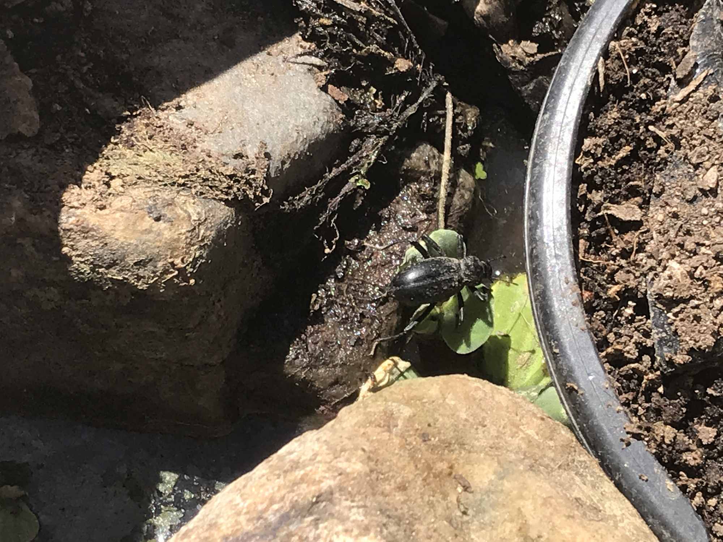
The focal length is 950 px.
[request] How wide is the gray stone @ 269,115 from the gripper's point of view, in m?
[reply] Approximately 0.035 m.
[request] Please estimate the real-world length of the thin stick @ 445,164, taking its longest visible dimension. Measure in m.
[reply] Somewhere around 0.037 m.
